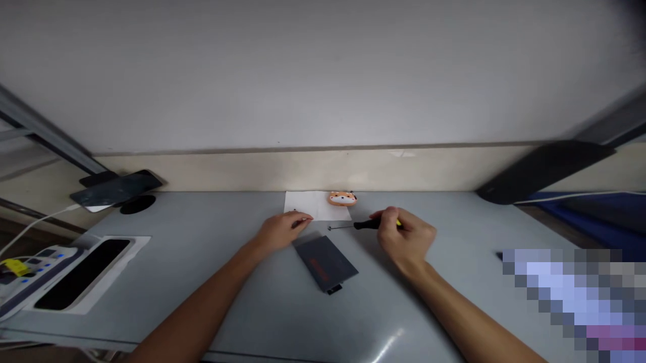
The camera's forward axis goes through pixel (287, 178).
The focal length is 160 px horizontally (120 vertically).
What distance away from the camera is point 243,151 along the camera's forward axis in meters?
0.391

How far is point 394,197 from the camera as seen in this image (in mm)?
438

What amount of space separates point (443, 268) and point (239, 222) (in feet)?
1.780

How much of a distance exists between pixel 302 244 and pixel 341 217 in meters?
0.128

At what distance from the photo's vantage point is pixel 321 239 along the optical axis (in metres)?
0.337

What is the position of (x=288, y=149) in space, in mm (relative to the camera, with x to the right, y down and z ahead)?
(2, -92, 378)

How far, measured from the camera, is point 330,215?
394 millimetres

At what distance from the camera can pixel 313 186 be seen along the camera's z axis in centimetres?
44.6

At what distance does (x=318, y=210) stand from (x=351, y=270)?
0.173 meters

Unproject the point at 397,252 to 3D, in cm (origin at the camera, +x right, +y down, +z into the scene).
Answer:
(17.0, 15.1, 24.2)

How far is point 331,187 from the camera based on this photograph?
444 mm

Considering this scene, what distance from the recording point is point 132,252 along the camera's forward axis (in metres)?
0.354

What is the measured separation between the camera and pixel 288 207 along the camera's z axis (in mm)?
429

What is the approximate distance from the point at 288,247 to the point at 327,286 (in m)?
0.104

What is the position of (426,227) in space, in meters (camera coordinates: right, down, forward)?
(0.206, 0.096, 0.234)

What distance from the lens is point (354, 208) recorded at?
1.358 ft
